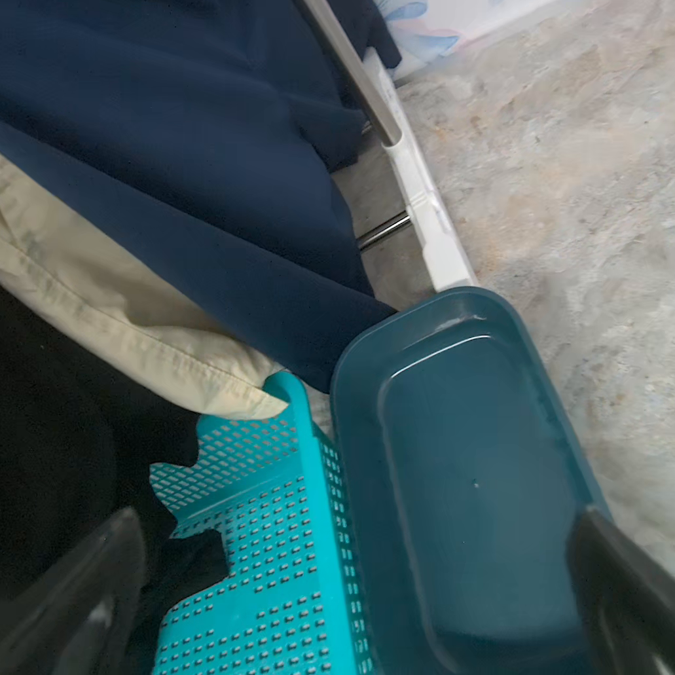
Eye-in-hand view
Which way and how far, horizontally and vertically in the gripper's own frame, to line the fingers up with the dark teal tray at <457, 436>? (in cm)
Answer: 7.4 centimeters to the right, then 17.8 centimeters down
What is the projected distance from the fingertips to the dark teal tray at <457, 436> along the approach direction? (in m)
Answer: 0.211 meters
